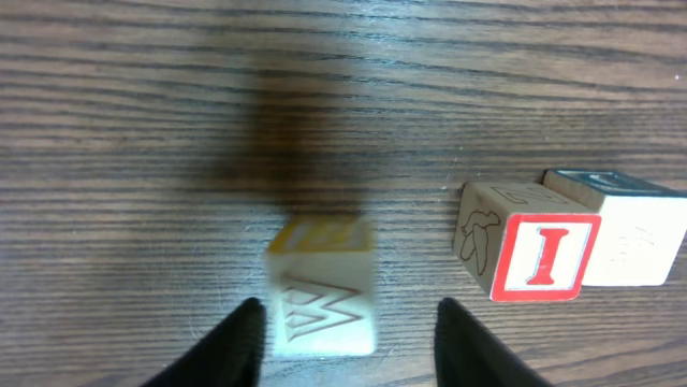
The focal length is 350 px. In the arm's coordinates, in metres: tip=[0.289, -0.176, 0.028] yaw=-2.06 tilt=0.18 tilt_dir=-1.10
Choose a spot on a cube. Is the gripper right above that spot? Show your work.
Cube: at (526, 232)
Where the gripper would land: (341, 318)
Gap right in the image ~ 0.053 m
Gap up in the image ~ 0.021 m
Image right, in the arm's axes = (cos(yaw), sin(yaw)) = (cos(-2.06), sin(-2.06)) = (-0.470, -0.883)
Image up, in the arm's axes = (-sin(yaw), cos(yaw)) = (0.883, -0.470)
Move = gap right * image right + gap up * image up = 0.053 * (-0.470, -0.883) + 0.021 * (0.883, -0.470) = (-0.006, -0.057) m
New position = tip + move = (0.289, -0.176) + (-0.006, -0.057) = (0.283, -0.233) m
Distance to move = sqrt((-0.006)**2 + (-0.057)**2) = 0.057 m
Lined up (within 0.02 m)? 0.057 >= 0.02, so no
